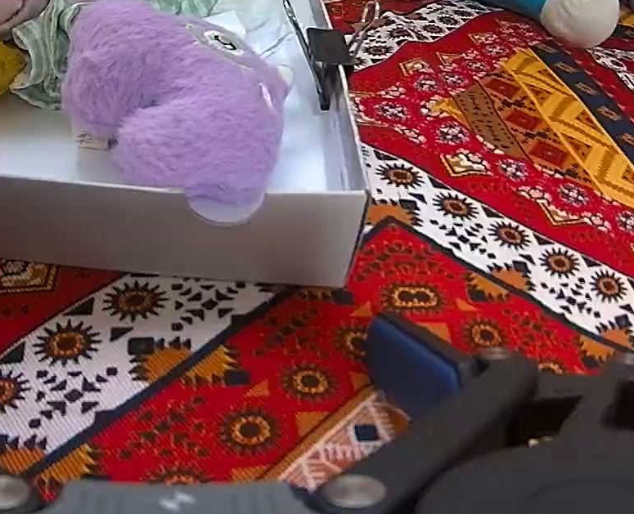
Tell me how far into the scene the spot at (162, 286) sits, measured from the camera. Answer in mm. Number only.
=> 168
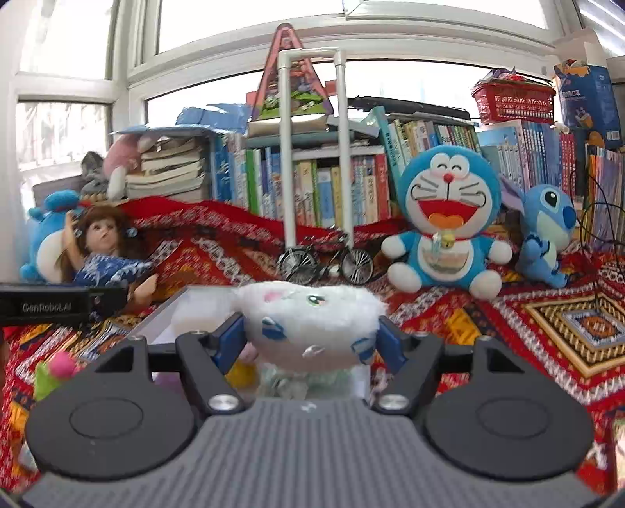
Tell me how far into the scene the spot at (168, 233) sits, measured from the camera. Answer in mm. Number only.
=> 552
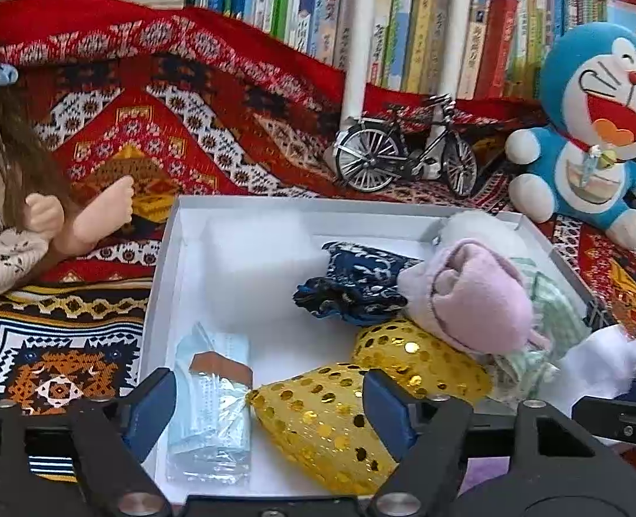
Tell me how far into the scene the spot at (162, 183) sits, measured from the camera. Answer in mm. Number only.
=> 370
